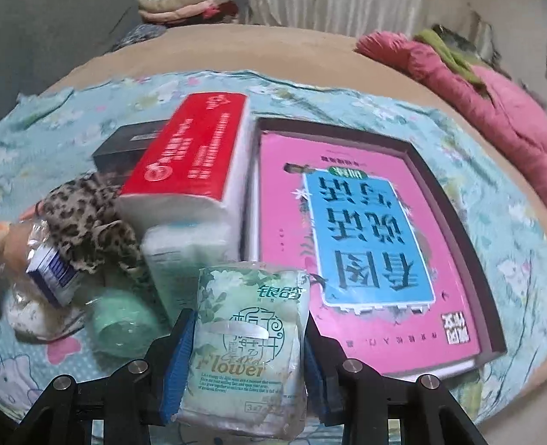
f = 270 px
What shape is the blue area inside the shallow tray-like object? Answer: Rectangular
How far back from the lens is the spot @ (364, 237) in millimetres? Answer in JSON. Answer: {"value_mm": 241}
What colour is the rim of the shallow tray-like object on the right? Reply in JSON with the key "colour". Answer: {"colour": "black"}
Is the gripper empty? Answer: No, it's holding something.
